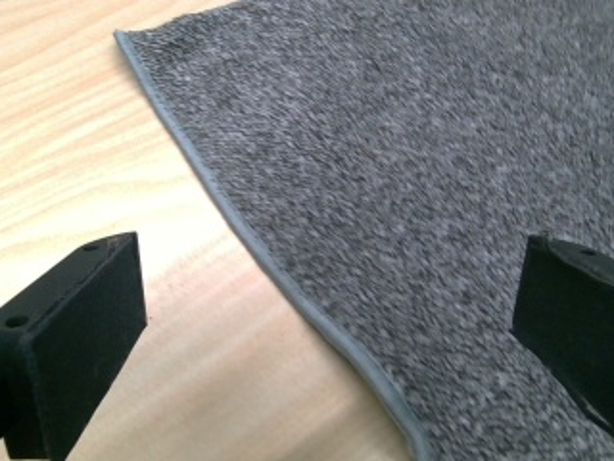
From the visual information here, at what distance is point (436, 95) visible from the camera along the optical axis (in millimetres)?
194

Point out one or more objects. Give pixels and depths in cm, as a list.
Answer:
- cloth [459,173]: 17.3 cm

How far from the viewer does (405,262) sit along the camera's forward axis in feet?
0.494

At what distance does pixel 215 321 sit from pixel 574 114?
18.5 centimetres

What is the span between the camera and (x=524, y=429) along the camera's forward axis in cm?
12.7

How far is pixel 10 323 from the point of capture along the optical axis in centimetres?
6.0

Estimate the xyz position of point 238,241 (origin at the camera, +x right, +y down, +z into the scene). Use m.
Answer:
(-0.024, 0.004, 0.148)

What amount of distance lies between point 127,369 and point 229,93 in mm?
120

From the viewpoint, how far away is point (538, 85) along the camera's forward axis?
0.669 ft

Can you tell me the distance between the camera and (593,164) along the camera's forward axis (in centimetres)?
18.2

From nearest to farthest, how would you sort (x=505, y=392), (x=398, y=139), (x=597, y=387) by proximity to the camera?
(x=597, y=387), (x=505, y=392), (x=398, y=139)

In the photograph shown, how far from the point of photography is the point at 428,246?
6.09 inches

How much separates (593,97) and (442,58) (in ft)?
0.242

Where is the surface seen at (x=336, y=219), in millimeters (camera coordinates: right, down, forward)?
(11, -4, 156)

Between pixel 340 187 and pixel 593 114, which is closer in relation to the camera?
pixel 340 187

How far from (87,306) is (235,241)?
0.079 meters

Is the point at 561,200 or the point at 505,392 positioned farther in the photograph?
the point at 561,200

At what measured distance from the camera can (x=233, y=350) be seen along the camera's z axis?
130 mm
